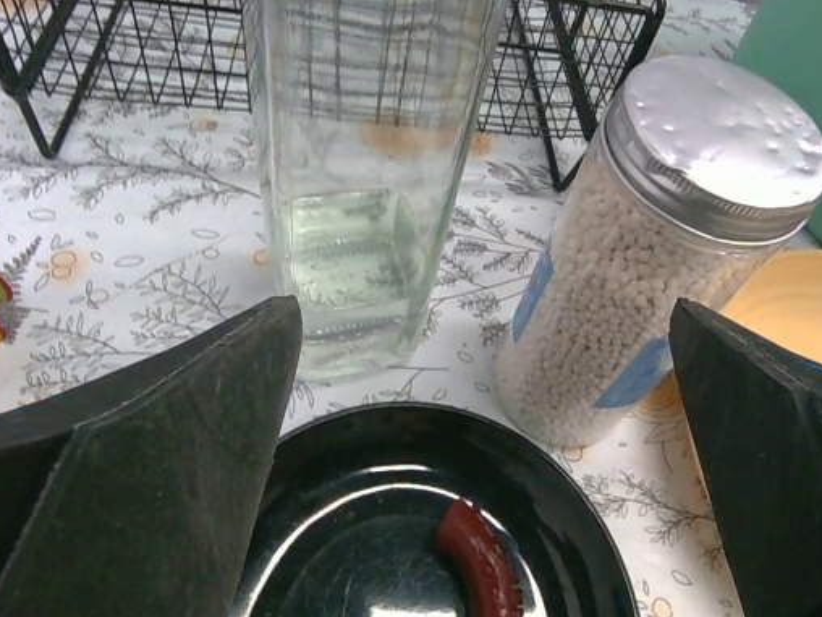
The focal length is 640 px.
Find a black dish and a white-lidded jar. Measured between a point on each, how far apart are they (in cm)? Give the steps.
Black dish: pixel (363, 483), depth ≈ 22.1 cm
White-lidded jar: pixel (704, 170), depth ≈ 14.5 cm
Offset across the image ≈ 13.8 cm
Depth offset = 22.1 - 14.5 = 7.6 cm
Total distance = sqrt(offset across the image^2 + depth offset^2) = sqrt(13.8^2 + 7.6^2) = 15.8 cm
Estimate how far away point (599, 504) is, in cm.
24.3
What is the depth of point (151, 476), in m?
0.085
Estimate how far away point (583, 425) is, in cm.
23.6
